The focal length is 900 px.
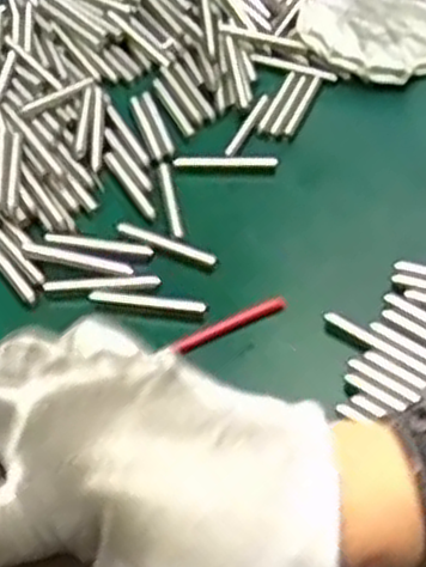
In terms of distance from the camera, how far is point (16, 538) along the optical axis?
264mm

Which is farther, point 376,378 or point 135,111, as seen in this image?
point 135,111

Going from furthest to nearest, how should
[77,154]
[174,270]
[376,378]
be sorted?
[77,154], [174,270], [376,378]

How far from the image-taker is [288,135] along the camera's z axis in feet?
1.739

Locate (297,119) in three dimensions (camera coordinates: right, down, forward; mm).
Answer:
(51, -99, 534)

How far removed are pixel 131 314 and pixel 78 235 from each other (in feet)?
0.206

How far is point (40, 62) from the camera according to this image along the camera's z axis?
565 millimetres

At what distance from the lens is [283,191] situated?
19.61 inches

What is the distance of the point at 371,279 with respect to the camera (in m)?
0.458

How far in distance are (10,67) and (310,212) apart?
217 mm

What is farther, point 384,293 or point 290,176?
point 290,176

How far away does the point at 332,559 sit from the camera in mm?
265

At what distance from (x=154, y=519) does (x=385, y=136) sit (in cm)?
34.0

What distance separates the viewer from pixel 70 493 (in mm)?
260

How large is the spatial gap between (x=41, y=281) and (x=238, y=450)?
21.6 cm

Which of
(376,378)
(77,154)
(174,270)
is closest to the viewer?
(376,378)

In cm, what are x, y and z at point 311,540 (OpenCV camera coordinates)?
(2.8, 7.3, 26.5)

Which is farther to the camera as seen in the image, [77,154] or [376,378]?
[77,154]

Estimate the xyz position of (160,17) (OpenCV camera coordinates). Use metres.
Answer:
(-0.035, -0.180, 0.595)

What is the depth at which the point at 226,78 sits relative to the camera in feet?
1.833

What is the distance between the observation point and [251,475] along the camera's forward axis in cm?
26.9

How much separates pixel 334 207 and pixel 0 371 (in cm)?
25.7

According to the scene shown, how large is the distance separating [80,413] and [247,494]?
0.180ft
